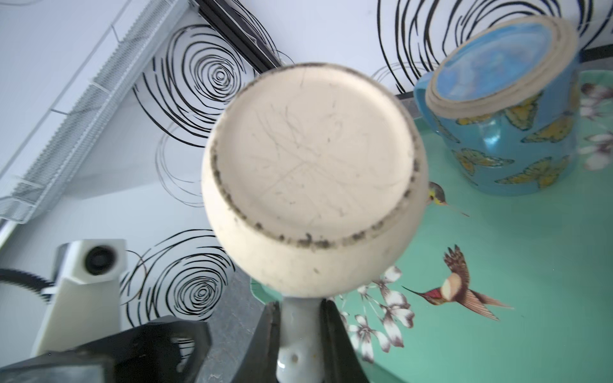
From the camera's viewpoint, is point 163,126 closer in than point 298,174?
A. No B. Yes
A
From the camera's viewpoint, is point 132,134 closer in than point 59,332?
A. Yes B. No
B
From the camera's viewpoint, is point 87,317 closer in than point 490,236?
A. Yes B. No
A
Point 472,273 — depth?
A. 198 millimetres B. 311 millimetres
A
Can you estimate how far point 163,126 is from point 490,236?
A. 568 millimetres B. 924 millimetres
A
